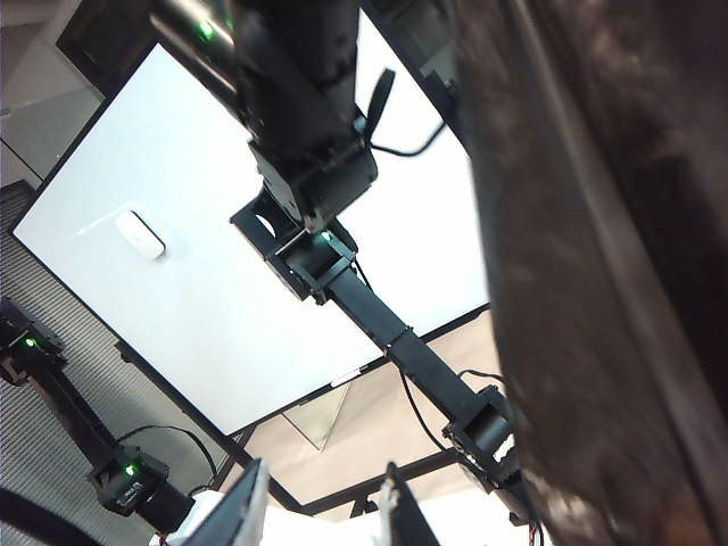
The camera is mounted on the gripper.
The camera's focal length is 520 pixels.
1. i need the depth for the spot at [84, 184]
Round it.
1.3 metres
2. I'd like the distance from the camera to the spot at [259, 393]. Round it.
1.4 metres
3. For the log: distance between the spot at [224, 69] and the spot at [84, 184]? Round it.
1.2 metres
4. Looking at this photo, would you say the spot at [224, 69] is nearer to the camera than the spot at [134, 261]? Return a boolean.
true
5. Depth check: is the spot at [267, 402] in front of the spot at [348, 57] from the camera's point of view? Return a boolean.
false
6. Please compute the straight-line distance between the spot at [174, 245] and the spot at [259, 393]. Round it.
0.5 metres
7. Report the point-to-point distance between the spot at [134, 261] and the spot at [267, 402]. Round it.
0.5 metres
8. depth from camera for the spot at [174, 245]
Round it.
1.3 metres
